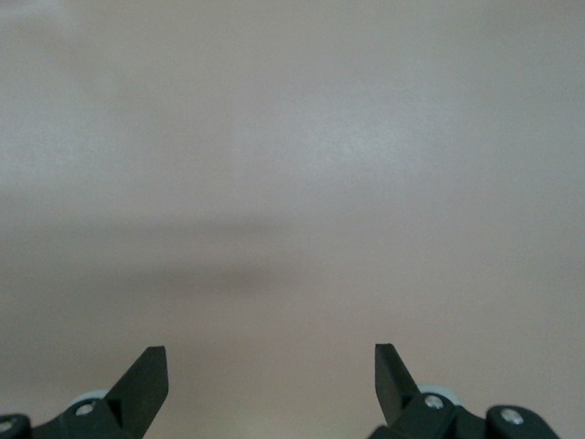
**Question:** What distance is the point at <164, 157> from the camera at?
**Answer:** The point at <164, 157> is at a depth of 62 cm.

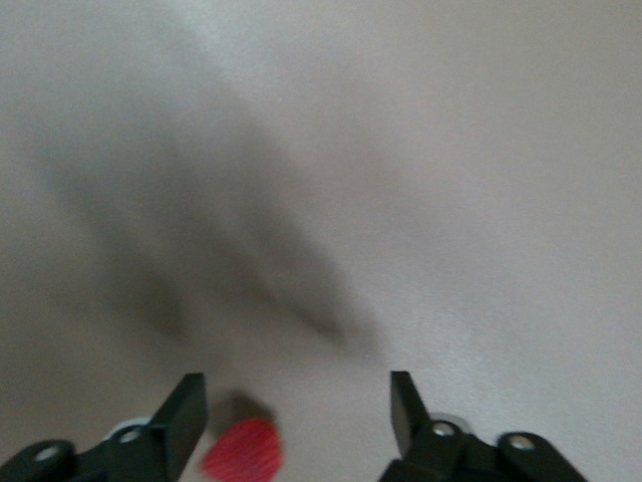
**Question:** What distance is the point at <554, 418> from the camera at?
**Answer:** The point at <554, 418> is at a depth of 20 cm.

